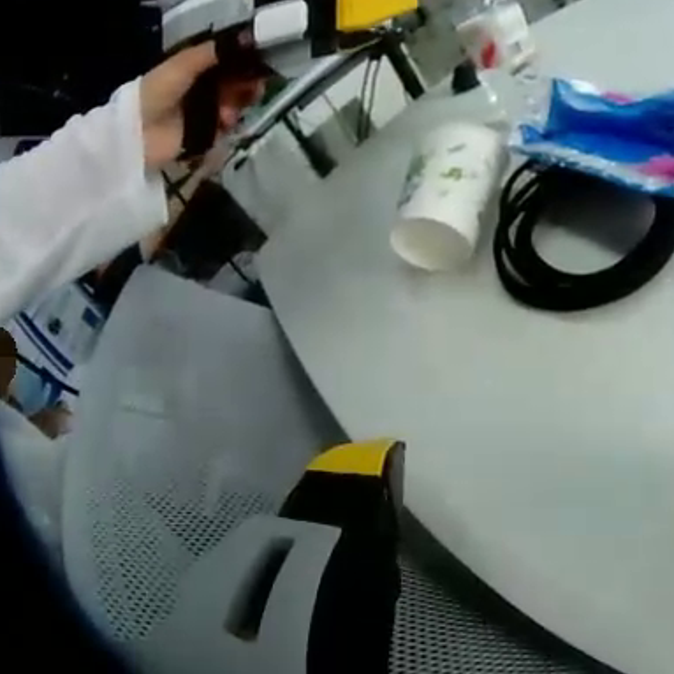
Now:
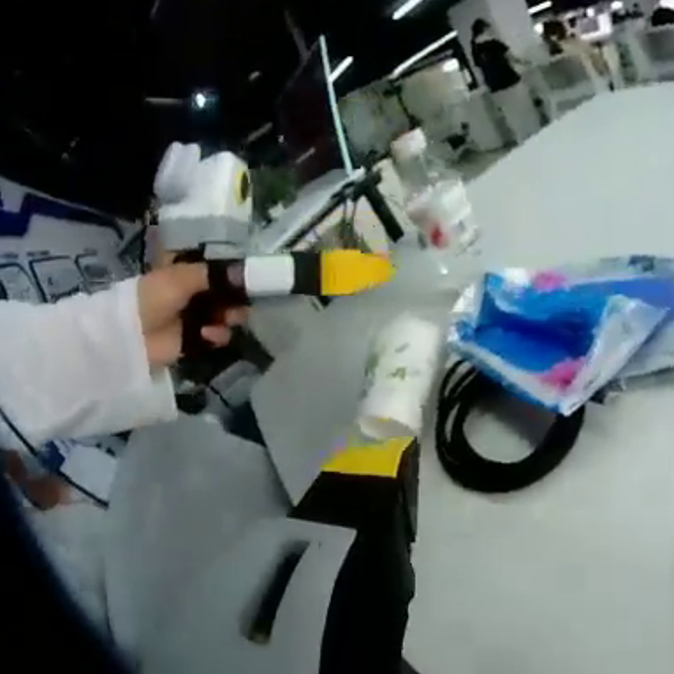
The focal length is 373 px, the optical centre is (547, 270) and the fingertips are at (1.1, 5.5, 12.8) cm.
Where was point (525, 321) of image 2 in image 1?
[609, 119]
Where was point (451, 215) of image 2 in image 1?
[506, 34]
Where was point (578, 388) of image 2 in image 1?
out of view
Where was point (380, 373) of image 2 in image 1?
[429, 174]
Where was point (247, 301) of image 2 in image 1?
[258, 61]
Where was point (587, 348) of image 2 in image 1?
out of view
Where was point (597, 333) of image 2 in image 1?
out of view
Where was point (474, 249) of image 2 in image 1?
[529, 73]
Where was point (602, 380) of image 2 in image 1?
out of view
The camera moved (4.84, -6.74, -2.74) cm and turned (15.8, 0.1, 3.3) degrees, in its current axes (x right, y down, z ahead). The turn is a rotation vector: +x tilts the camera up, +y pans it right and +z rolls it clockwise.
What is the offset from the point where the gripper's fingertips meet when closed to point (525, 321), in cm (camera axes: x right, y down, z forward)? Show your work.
Match in image 1: (609, 119)
Lens distortion: too large to triangulate
Depth by eye ≈ 25.1 cm
Right of the camera = (x − centre x) × depth ÷ focal length = (525 − 547) × 25.1 ÷ 373 = -1.5 cm
Down from the camera = (y − centre y) × depth ÷ focal length = (321 − 270) × 25.1 ÷ 373 = 3.4 cm
Offset = (right, down, depth) − fingertips = (-1.5, 3.4, 25.1) − (1.1, 5.5, 12.8) = (-2.6, -2.1, 12.3) cm
If I closed now, would that point be between the fingertips? no
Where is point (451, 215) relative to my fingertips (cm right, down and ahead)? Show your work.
Match in image 1: (506, 34)
Lens distortion: too large to triangulate
Depth by eye ≈ 34.3 cm
Right of the camera ≈ -9.1 cm
Down from the camera ≈ -5.2 cm
Offset = (right, down, depth) − fingertips = (-9.1, -5.2, 34.3) − (1.1, 5.5, 12.8) = (-10.2, -10.7, 21.5) cm
If I closed now, would that point be between the fingertips? no
